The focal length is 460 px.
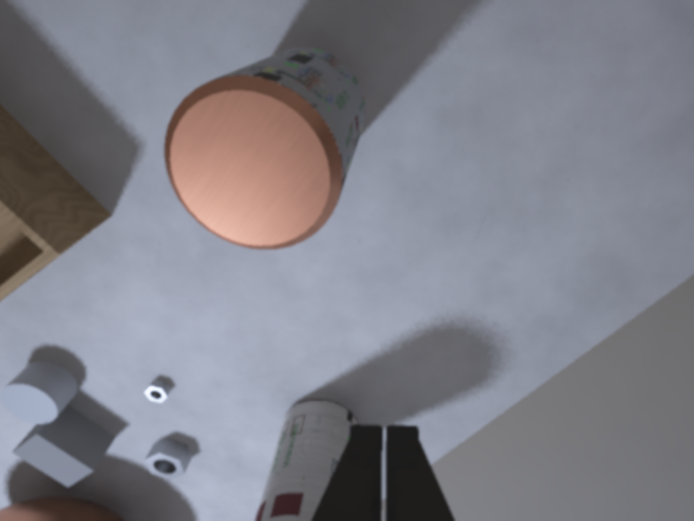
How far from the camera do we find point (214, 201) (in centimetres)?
17.7

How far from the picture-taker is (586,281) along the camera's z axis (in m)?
0.31

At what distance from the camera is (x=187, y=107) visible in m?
0.16

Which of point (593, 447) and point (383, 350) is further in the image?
point (593, 447)

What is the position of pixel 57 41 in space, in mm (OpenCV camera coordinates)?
(-164, -125, 275)

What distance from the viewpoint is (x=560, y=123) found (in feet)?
0.86

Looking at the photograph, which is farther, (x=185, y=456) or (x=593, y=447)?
(x=593, y=447)

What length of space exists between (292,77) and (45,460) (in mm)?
410

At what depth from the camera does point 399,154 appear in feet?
0.93

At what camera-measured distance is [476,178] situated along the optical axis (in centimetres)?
28.5

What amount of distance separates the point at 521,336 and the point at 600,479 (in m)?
0.27

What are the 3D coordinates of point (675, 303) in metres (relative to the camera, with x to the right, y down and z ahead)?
(0.395, 0.051, 0.528)

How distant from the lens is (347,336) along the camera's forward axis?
0.36 m

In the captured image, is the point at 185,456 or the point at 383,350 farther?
the point at 185,456

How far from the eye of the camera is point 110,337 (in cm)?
38.2

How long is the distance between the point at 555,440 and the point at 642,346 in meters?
0.16

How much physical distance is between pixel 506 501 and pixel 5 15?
66.3 cm

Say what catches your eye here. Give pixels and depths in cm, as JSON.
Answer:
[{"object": "can", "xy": [266, 148], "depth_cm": 16.5}, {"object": "nut", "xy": [158, 391], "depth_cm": 40.6}, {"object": "block", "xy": [65, 446], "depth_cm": 40.6}, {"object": "cap", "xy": [39, 392], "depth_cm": 38.2}]
